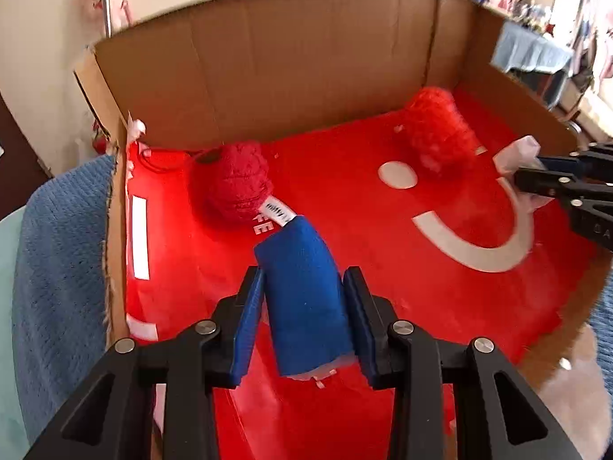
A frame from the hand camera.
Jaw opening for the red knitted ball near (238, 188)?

47 millimetres

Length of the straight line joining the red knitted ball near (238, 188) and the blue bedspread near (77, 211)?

182 millimetres

